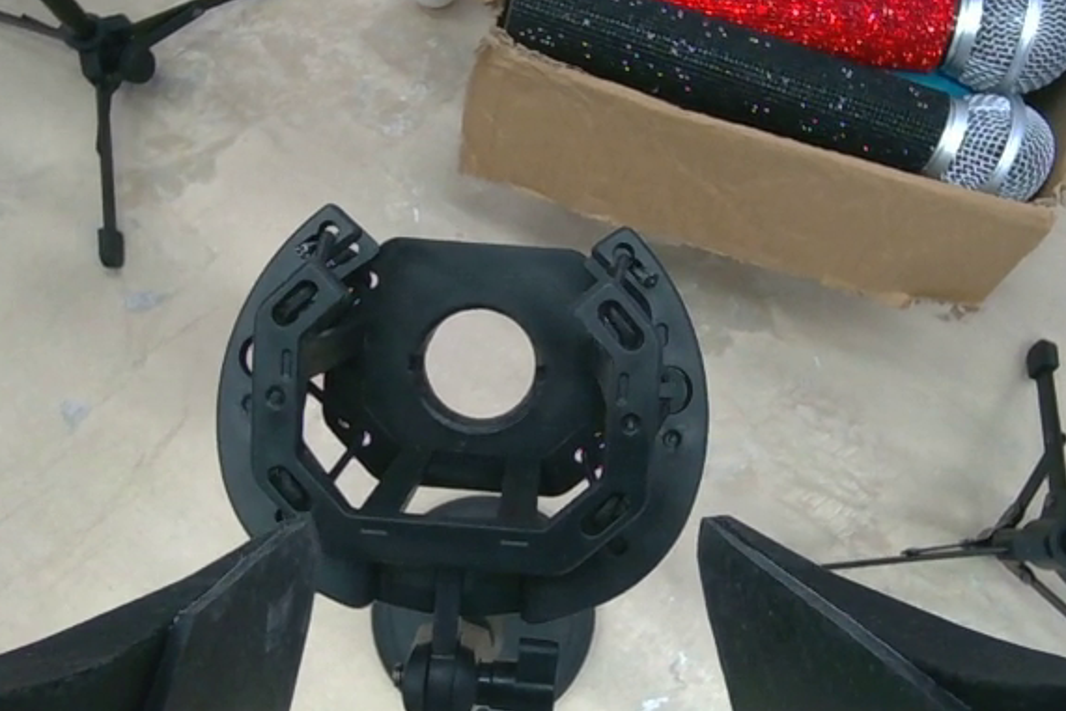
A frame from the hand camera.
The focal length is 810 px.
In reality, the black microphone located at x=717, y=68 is 4 centimetres wide.
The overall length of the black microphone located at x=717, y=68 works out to 23 centimetres.
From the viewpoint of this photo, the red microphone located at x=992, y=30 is 32 centimetres away.
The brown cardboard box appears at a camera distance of 34 centimetres.
